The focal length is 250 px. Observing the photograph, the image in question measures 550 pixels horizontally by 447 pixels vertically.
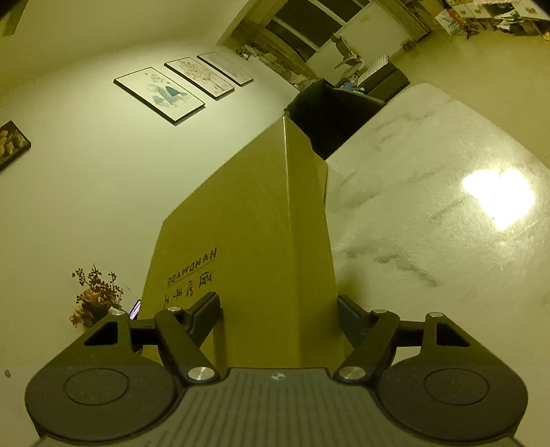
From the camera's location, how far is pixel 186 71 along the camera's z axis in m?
2.120

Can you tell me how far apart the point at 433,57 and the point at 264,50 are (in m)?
2.944

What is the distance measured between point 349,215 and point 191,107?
2034mm

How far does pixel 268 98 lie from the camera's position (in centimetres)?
289.5

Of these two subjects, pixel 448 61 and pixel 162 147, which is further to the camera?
pixel 448 61

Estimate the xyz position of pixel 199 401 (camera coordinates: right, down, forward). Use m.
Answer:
(-0.018, 0.037, 0.049)

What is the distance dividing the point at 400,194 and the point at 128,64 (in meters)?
2.513

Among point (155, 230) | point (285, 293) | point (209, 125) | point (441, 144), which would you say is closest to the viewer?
point (285, 293)

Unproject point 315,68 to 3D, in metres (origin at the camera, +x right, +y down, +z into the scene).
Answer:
(0.698, -3.106, 3.963)

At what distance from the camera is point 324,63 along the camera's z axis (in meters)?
3.842

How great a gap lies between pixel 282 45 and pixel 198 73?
8.613ft

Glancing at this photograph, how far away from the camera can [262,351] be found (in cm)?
10.2

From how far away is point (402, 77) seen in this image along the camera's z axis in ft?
7.547

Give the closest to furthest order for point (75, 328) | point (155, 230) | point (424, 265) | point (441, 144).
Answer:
point (424, 265), point (441, 144), point (75, 328), point (155, 230)

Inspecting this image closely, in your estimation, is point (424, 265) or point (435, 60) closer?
point (424, 265)

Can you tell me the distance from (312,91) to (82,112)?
1.456m

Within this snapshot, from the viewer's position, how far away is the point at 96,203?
105.1 cm

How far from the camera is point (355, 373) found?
56 mm

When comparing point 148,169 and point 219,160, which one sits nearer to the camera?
point 148,169

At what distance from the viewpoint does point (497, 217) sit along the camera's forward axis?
0.132 m

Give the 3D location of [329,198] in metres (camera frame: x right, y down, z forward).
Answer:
(0.084, -0.063, 0.407)

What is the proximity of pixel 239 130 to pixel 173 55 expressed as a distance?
131.0 centimetres

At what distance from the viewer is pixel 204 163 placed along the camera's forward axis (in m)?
1.663
